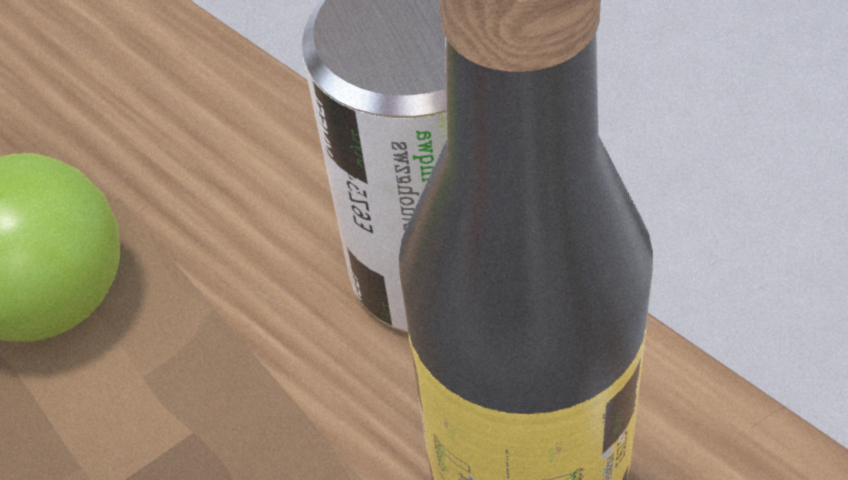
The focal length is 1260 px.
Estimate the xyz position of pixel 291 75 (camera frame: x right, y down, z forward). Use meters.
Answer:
(-0.056, -0.070, 0.535)

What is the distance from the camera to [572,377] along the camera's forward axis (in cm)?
28.7

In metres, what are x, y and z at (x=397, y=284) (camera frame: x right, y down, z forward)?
(-0.009, 0.015, 0.423)

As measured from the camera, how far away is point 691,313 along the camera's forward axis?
128.8 centimetres

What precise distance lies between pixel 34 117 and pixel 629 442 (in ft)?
1.012

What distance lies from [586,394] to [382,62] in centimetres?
12.1

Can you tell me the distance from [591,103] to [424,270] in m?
0.059

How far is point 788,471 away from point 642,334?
134 mm

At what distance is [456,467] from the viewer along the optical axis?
0.335m

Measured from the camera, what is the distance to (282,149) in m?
0.509

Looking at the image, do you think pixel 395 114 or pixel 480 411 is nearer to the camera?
pixel 480 411

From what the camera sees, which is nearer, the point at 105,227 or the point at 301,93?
the point at 105,227

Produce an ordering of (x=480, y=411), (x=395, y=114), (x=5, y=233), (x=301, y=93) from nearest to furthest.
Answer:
(x=480, y=411)
(x=395, y=114)
(x=5, y=233)
(x=301, y=93)

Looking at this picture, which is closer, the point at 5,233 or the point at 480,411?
the point at 480,411

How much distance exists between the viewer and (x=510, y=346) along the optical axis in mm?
277

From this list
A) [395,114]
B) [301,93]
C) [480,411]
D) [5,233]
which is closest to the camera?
[480,411]

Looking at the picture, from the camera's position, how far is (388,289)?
1.406 ft

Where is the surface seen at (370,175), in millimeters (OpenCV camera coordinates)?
(-16, -20, 380)

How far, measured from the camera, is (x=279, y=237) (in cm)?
48.2

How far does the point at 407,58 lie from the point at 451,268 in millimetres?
107

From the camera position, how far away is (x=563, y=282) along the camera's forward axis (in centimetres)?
26.8

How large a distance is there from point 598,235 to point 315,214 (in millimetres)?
234

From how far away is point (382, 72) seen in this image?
360mm
